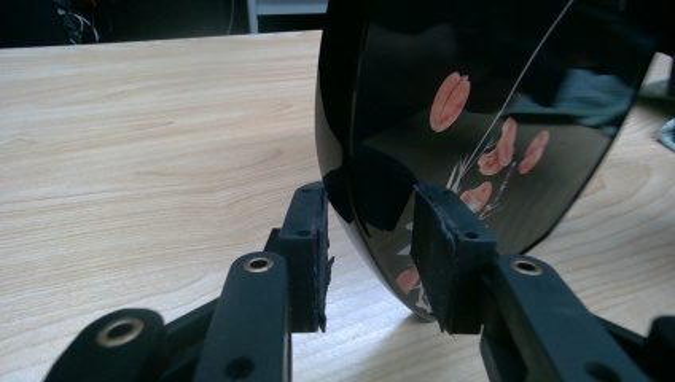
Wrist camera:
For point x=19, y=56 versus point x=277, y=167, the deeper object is point x=19, y=56.
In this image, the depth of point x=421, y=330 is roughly 6.5 inches.
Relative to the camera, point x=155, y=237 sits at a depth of 7.6 inches.
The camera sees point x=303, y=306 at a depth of 3.1 inches.
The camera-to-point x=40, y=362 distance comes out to 5.6 inches.
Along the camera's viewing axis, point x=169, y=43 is 15.1 inches out.
